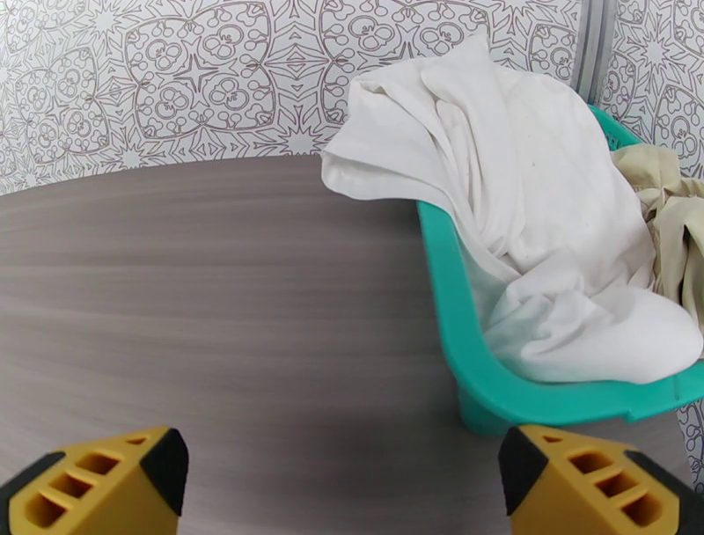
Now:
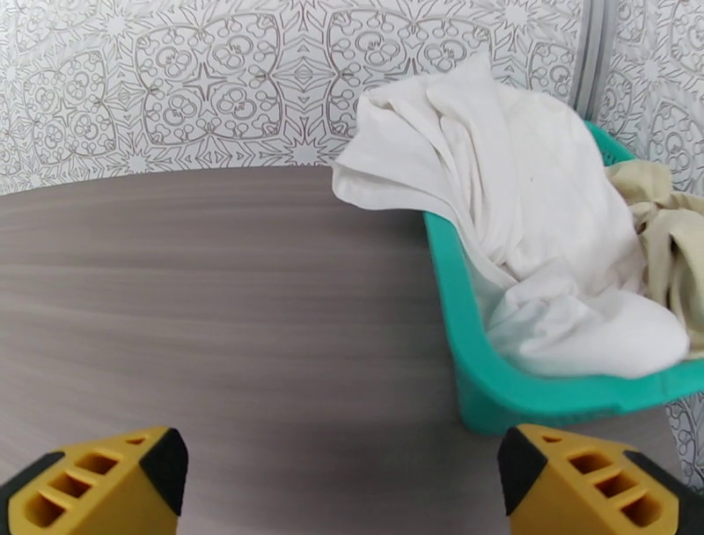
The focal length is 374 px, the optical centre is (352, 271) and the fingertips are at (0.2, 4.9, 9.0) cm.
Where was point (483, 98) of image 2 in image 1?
[481, 80]
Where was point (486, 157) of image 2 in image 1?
[484, 141]
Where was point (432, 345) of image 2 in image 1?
[432, 341]
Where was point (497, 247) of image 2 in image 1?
[498, 237]
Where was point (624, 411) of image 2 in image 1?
[634, 419]
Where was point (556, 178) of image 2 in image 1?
[560, 163]
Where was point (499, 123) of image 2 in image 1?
[498, 106]
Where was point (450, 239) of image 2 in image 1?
[444, 230]
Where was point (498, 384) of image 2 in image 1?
[496, 393]
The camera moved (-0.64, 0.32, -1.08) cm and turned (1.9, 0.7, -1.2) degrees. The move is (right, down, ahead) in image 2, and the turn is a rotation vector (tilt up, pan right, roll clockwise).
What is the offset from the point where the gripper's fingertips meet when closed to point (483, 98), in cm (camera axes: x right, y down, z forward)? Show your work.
Match in image 1: (481, 80)
Lens distortion: small
Without the rotation = (481, 80) rotated by (-1.9, -0.7, 1.2) degrees = (478, 99)
Parallax in x = 478 - 483 = -5 px, too small to triangulate
Depth ~ 22.8 cm
Right of the camera ~ 9.3 cm
Down from the camera ~ -12.2 cm
From the fingertips = (right, down, depth) - fingertips = (9.3, -12.2, 22.8) - (0.2, 4.9, 9.0) = (9.1, -17.1, 13.8) cm
Would closing now pinch that exact spot? no
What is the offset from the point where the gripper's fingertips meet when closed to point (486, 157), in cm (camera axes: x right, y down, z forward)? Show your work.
Match in image 1: (484, 141)
Lens distortion: small
Without the rotation = (484, 141) rotated by (-1.9, -0.7, 1.2) degrees = (480, 158)
Parallax in x = 480 - 486 = -6 px, too small to triangulate
Depth ~ 21.1 cm
Right of the camera ~ 8.3 cm
Down from the camera ~ -7.0 cm
From the fingertips = (right, down, depth) - fingertips = (8.3, -7.0, 21.1) - (0.2, 4.9, 9.0) = (8.1, -11.9, 12.1) cm
Would closing now pinch that exact spot? no
